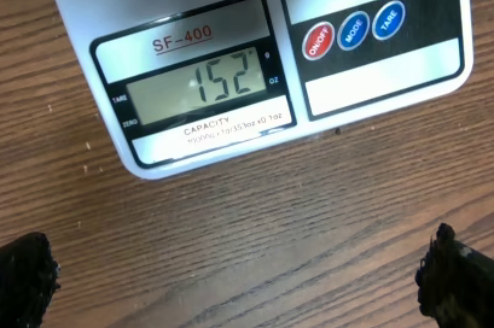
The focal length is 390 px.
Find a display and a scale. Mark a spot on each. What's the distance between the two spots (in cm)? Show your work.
Display: pixel (214, 81), depth: about 15.5 cm
Scale: pixel (236, 63), depth: about 15.4 cm
Offset in the image plane: about 1.1 cm
Depth offset = 15.5 - 15.4 = 0.1 cm
Straight-line distance = sqrt(offset in the image plane^2 + depth offset^2) = sqrt(1.1^2 + 0.1^2) = 1.1 cm
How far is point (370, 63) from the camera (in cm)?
15.9
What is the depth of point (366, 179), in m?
0.188
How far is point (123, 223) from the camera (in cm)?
18.4
